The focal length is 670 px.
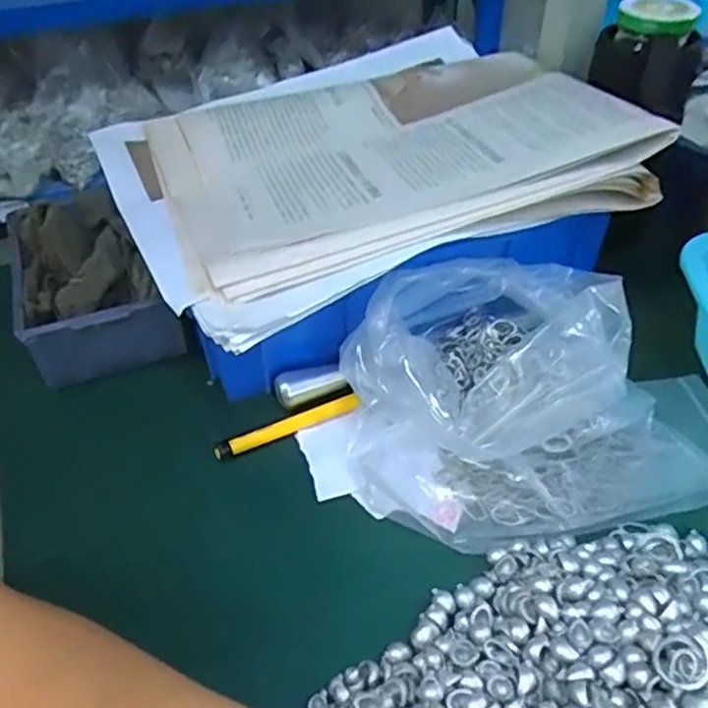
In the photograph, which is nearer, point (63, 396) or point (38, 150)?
point (63, 396)

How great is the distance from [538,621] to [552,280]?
0.20 meters

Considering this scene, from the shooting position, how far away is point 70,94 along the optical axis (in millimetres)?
2116

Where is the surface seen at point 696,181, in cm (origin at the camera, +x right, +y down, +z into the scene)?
(26.4, -13.3, 51.6)

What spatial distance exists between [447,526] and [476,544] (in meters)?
0.02

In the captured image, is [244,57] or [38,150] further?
[38,150]

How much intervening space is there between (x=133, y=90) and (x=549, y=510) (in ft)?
6.49

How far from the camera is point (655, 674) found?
0.27 m

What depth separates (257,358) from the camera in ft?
1.33

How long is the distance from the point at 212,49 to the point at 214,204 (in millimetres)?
1662

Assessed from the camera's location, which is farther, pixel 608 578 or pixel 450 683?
pixel 608 578

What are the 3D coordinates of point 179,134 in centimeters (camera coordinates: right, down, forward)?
(-11.7, -14.7, 44.9)

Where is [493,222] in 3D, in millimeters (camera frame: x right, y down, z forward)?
(76, -72, 366)

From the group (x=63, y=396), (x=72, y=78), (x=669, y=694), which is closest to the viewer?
(x=669, y=694)

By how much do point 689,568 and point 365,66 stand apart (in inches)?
15.72

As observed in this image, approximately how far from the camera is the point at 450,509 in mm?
361

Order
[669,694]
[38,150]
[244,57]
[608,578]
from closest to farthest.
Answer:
[669,694] → [608,578] → [244,57] → [38,150]

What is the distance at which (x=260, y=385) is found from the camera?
420 mm

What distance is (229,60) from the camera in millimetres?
1795

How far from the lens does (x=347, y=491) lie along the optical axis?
37.1 centimetres

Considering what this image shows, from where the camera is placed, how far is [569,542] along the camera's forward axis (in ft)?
1.11

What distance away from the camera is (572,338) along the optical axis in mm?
338

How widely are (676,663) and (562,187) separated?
0.24 meters
